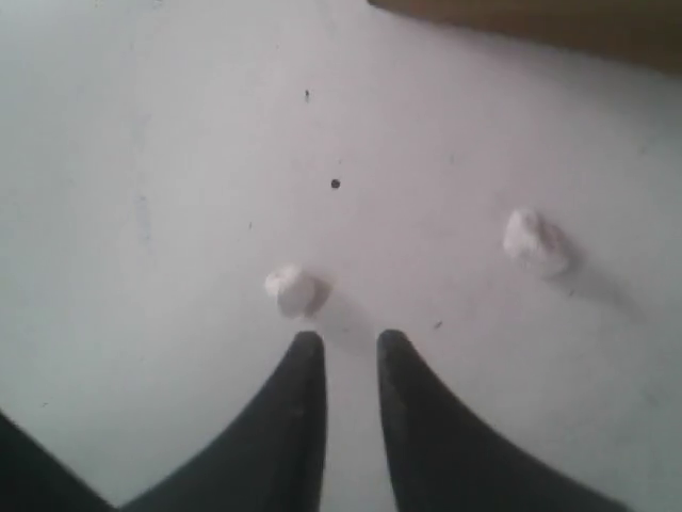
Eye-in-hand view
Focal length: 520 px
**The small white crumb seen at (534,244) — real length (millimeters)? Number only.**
28

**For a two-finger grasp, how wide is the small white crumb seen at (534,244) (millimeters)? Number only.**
20

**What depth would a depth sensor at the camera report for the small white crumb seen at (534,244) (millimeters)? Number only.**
210

